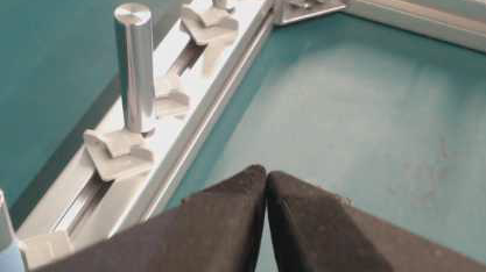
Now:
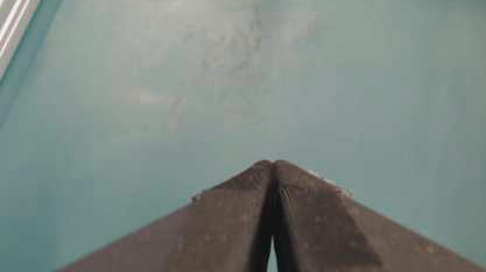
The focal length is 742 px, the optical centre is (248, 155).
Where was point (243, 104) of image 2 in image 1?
[430, 234]
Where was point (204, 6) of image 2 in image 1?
[389, 132]
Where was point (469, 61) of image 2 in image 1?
out of view
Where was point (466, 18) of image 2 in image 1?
out of view
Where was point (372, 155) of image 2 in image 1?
out of view
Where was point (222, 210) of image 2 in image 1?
on the gripper
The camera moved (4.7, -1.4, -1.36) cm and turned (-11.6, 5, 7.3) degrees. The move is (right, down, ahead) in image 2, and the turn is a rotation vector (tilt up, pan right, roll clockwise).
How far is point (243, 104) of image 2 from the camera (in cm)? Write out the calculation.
Same point in image 1: (430, 234)
Lens distortion: small
Corrected for the turn = (430, 234) rotated by (11.6, -5, -7.3) degrees = (362, 64)
Parallax in x = 362 - 243 = 119 px
Pixels from centre = 362 - 248 = 114 px
Depth = (focal length · move right - pixels from centre · move ahead) / parallax = (742 · 4.7 - 114 · (-1.36)) / 119 = (3487.4 - (-155.04)) / 119 = 3642.44 / 119 = 30.6 cm
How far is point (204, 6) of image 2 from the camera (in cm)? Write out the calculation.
Same point in image 1: (389, 132)
Lens distortion: small
Corrected for the turn = (389, 132) rotated by (11.6, -5, -7.3) degrees = (312, -34)
Parallax in x = 312 - 204 = 108 px
Pixels from centre = 312 - 248 = 64 px
Depth = (focal length · move right - pixels from centre · move ahead) / parallax = (742 · 4.7 - 64 · (-1.36)) / 108 = (3487.4 - (-87.04)) / 108 = 3574.44 / 108 = 33.1 cm
